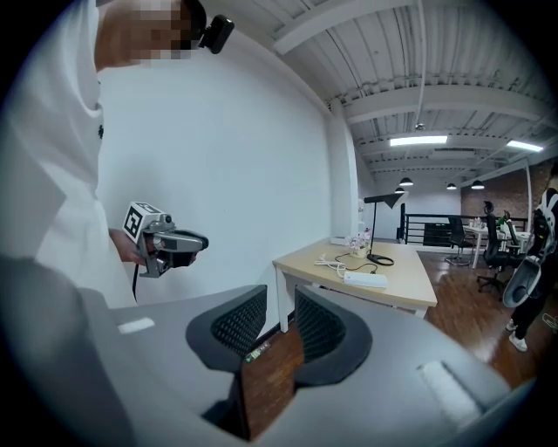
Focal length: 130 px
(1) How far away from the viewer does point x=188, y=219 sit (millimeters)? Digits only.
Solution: 566
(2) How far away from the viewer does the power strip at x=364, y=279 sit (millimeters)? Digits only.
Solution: 567
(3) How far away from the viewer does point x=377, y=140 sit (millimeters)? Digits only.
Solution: 2807
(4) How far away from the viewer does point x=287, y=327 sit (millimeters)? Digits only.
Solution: 1053
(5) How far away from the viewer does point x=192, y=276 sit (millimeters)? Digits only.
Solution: 573
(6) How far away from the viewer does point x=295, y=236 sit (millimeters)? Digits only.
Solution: 1177
